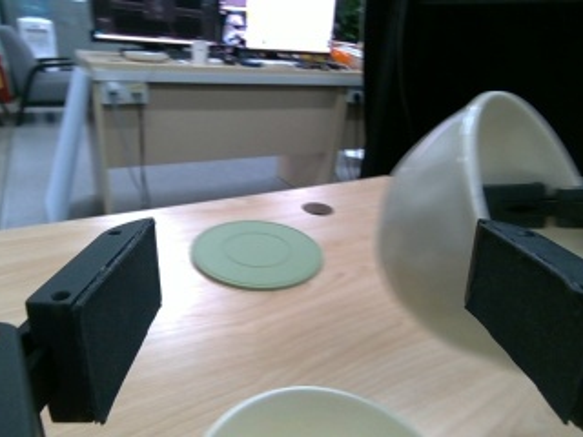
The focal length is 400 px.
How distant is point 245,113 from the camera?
175.4 cm

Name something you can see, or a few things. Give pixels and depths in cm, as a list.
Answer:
- long desk [212, 101]: 164.4 cm

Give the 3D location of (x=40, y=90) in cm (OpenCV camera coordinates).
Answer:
(-198.1, -101.6, 303.9)

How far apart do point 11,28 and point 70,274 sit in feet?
12.59

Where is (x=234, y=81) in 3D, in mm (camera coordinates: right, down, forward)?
(-239, -570, 1629)

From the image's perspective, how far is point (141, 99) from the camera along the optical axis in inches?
58.23

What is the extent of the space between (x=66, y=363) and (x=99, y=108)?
5.204ft

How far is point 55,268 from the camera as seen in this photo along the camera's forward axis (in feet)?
1.36

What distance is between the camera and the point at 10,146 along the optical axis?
2560mm

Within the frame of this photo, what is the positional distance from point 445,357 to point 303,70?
166.8 centimetres

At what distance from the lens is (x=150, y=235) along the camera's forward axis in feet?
0.30

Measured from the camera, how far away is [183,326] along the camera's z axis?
1.173 feet

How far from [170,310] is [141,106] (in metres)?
1.33

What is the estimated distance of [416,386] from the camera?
324 millimetres

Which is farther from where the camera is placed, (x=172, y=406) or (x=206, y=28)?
(x=206, y=28)

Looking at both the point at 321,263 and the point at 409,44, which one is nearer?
the point at 321,263

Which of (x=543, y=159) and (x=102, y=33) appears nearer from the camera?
(x=543, y=159)

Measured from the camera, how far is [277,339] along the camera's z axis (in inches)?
14.03
